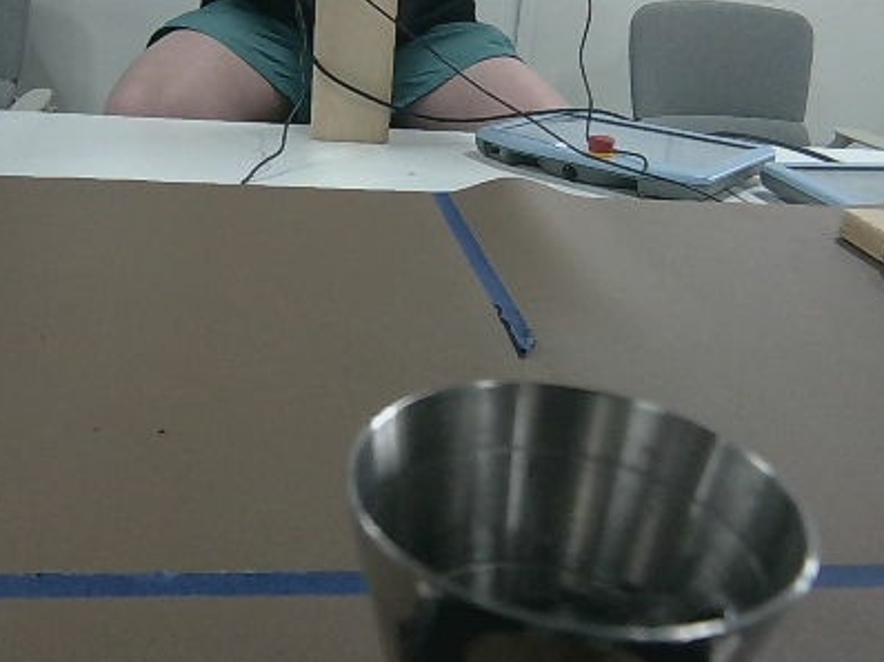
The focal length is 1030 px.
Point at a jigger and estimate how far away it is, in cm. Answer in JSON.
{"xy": [580, 558], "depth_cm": 12.8}
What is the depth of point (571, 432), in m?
0.129
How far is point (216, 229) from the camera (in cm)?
56.2
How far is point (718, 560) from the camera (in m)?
0.120
